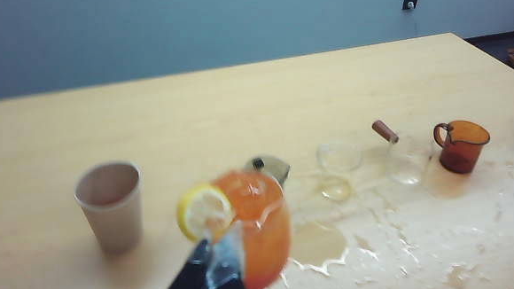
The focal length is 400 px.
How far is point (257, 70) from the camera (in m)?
0.876
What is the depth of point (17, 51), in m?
1.747
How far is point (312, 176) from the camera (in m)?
0.604
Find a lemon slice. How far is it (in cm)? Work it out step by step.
Pixel: (205, 214)
Edge pixels: (183, 233), (222, 193)
Span in the image = sqrt((222 - 183)^2 + (233 - 193)^2) = 56 px
Actual span: about 4.1 cm
Distance = focal length * actual span / span in the image = 400 * 4.1 / 56 = 29.3 cm
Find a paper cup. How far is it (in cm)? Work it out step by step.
Pixel: (106, 191)
Edge pixels: (107, 162), (108, 251)
Span in the image = sqrt((108 - 107)^2 + (251 - 162)^2) = 89 px
Actual span: about 10.5 cm
Distance = focal length * actual span / span in the image = 400 * 10.5 / 89 = 47.2 cm
